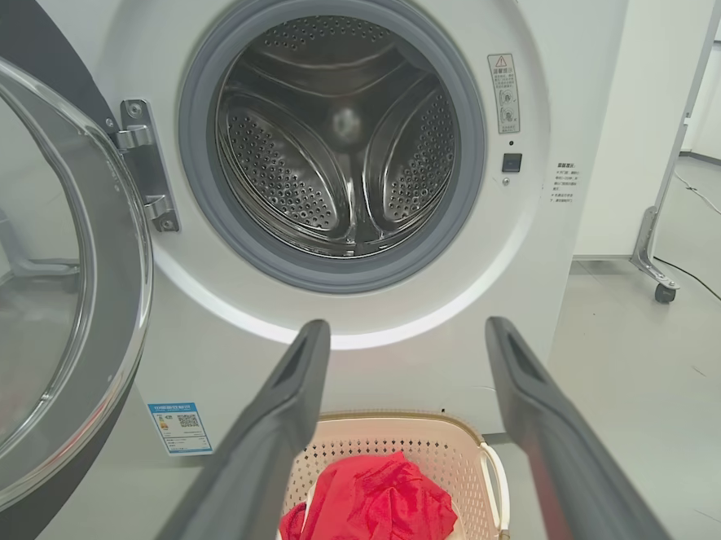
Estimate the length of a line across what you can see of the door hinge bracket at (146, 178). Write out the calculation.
Actual size ≈ 14.1 cm
Edges: (126, 100), (159, 230)
Apparent size = sqrt((159 - 126)^2 + (230 - 100)^2) = 134 px
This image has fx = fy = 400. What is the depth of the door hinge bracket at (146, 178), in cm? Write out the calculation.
Distance from the camera = focal length * actual size / apparent size = 400 * 14.1 / 134 = 42.1 cm
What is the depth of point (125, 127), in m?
0.408
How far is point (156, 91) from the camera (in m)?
0.401
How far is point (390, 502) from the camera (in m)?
0.495
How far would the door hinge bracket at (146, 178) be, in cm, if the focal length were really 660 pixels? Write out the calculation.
Distance from the camera = focal length * actual size / apparent size = 660 * 14.1 / 134 = 69.4 cm
